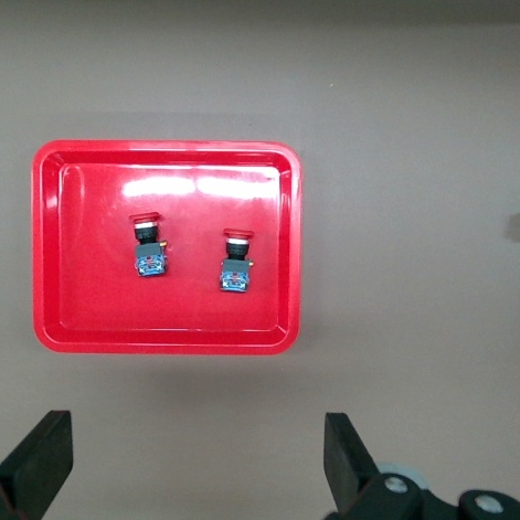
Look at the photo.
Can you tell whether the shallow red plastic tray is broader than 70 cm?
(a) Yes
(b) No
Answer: b
